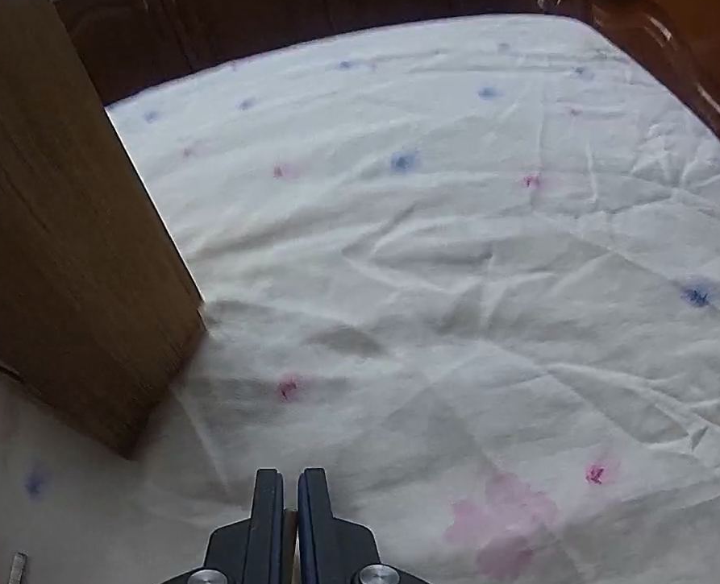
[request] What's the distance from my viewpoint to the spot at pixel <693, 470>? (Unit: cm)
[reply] 10.4 centimeters
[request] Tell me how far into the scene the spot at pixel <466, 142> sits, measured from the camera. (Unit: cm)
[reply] 20.6 centimeters
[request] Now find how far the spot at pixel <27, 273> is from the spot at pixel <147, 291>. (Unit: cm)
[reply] 4.1 centimeters
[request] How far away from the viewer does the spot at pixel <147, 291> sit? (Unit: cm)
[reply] 13.3 centimeters
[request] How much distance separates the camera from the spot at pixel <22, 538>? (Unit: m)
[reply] 0.117 meters
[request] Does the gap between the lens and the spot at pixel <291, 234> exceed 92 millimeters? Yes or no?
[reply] yes
